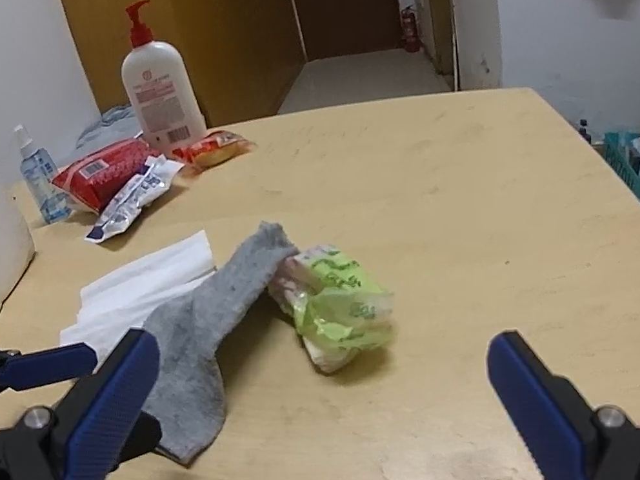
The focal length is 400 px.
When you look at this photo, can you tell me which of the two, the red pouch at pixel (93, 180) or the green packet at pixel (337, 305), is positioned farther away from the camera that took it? red pouch
